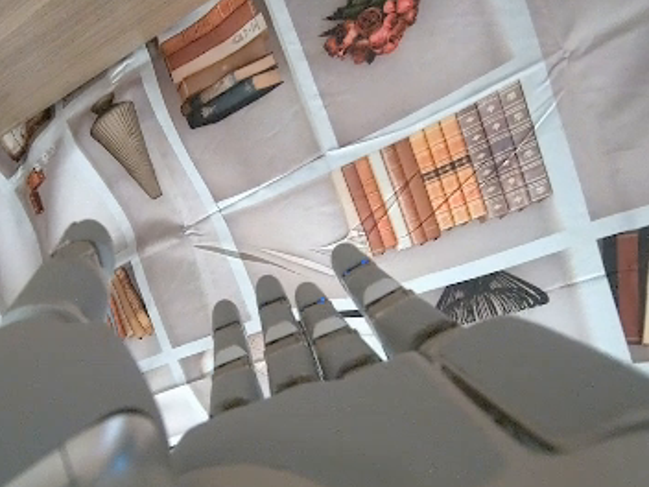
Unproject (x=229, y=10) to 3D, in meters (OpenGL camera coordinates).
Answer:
(-0.109, 0.238, -0.465)

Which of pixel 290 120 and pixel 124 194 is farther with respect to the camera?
pixel 124 194

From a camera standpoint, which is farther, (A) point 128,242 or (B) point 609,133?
(A) point 128,242

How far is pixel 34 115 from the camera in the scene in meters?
0.529

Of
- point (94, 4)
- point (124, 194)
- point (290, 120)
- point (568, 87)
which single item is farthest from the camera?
point (124, 194)

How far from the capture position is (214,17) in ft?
1.544

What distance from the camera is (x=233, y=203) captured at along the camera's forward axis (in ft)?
1.679

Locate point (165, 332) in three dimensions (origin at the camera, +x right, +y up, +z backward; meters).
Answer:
(-0.235, -0.120, -0.563)

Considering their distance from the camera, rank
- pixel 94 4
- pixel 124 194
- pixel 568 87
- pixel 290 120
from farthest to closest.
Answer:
pixel 124 194
pixel 290 120
pixel 568 87
pixel 94 4

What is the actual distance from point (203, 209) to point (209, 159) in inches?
2.54

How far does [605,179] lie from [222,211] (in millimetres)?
385

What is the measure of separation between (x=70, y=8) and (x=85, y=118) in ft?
0.631

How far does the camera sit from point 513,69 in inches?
17.12

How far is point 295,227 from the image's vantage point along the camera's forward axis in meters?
0.502

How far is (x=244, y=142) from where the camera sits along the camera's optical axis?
48.3 centimetres

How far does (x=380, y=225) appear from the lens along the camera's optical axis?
487 millimetres

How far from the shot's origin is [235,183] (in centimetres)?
49.8

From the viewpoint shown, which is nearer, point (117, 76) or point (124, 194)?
point (117, 76)

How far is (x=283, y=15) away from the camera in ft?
1.501

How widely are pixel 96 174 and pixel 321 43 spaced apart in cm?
33.8

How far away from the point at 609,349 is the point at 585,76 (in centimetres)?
24.1

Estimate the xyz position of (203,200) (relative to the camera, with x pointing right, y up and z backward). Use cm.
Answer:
(-16.0, 5.3, -52.2)

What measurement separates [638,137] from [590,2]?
0.367ft
